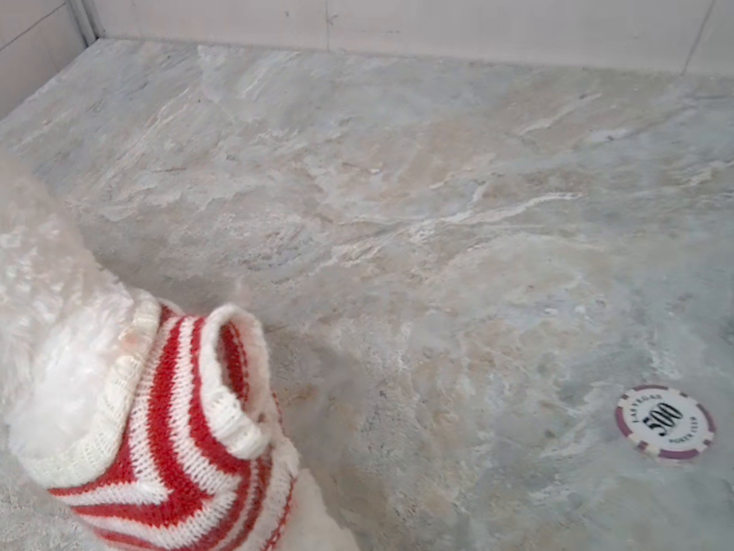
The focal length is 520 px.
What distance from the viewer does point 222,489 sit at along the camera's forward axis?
15.6 cm

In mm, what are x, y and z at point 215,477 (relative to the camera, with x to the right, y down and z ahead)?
(-47, 60, 155)

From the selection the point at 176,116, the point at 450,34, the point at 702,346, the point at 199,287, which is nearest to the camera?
the point at 702,346

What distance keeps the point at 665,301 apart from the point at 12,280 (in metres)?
0.37

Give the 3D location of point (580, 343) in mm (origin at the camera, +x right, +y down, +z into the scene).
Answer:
(118, 42, 363)

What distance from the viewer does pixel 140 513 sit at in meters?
0.15

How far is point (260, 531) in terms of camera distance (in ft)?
0.57

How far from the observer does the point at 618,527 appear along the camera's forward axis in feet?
0.95

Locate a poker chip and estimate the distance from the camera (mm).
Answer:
(666,423), 326 mm

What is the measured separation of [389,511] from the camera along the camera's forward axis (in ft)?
0.95

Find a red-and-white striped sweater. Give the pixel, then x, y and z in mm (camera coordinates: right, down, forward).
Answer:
(193, 489), at (-54, 63, 153)

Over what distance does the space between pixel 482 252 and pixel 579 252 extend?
5.7cm

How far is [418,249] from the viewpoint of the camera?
0.42 metres

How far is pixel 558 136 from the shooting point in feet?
1.64

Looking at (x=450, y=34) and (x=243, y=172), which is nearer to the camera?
(x=243, y=172)

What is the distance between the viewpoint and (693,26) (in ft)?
1.81

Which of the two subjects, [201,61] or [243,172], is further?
[201,61]

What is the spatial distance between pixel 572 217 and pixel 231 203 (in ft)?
0.85

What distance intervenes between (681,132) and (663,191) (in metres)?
0.07
